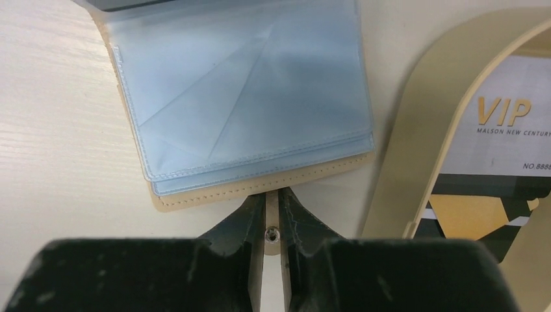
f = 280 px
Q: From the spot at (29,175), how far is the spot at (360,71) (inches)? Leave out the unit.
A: 6.4
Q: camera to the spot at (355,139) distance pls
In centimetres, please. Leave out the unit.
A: 12.8
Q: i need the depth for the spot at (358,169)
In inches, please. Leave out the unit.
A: 6.0
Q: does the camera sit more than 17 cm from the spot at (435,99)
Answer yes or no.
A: No.
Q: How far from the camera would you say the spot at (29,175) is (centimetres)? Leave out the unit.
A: 13.7
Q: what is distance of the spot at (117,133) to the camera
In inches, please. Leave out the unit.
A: 5.1
